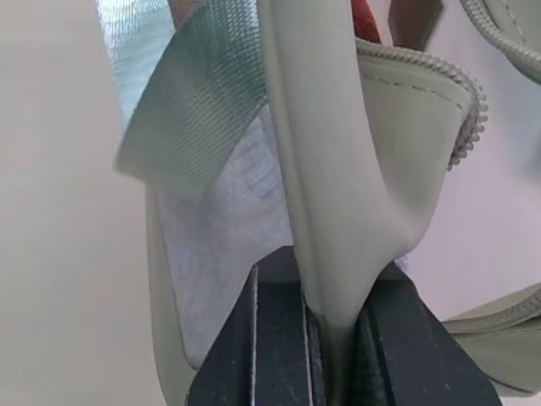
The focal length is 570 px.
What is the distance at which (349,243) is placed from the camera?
7.0 cm

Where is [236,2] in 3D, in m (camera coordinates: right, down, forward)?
(-0.005, -0.032, 0.090)

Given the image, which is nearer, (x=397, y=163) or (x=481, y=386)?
(x=481, y=386)

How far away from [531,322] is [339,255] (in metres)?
0.038

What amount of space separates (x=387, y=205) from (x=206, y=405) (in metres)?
0.035

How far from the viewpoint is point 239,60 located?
0.326 ft

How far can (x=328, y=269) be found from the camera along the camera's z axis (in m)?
0.069

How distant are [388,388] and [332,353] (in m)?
0.012

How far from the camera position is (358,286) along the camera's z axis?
0.231 ft

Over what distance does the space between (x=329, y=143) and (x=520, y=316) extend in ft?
0.138

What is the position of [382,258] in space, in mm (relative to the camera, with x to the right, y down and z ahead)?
(15, 7, 73)

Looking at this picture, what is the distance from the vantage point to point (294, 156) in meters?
0.071

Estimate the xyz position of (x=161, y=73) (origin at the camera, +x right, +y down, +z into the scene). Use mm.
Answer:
(-23, -27, 119)

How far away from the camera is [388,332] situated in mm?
65

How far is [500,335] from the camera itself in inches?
3.57

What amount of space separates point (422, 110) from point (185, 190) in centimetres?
6.6

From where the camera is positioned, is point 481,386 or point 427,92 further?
point 427,92

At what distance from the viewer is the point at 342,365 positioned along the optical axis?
7.1 cm

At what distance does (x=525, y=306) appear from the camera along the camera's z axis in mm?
85

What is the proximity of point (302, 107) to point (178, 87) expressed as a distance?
0.054 metres
